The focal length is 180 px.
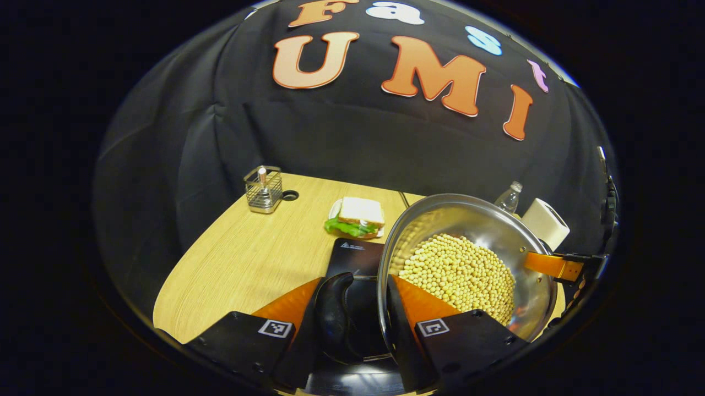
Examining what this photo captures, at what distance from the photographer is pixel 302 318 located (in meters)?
0.07

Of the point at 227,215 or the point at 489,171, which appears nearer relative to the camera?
the point at 227,215

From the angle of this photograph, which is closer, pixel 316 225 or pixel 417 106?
pixel 316 225

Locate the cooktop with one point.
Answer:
(355,253)

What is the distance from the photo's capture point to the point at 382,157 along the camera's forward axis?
0.57 metres

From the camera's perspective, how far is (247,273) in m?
0.25

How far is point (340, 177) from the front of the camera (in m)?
0.62

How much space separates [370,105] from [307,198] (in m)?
0.37

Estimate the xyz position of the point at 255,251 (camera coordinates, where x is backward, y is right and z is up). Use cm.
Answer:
(-29.6, -18.8, -11.4)

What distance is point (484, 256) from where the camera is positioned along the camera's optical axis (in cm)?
16.8

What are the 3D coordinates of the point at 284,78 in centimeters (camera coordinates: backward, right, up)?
(-41.9, -22.4, 46.0)

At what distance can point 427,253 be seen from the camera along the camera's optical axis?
17.1cm

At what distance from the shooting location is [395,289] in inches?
3.96

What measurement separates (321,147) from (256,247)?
0.41 m

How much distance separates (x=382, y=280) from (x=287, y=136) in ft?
1.94

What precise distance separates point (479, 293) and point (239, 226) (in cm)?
45.6

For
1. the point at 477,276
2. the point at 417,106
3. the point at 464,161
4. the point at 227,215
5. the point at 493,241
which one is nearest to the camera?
the point at 477,276

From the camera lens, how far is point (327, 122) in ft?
1.67
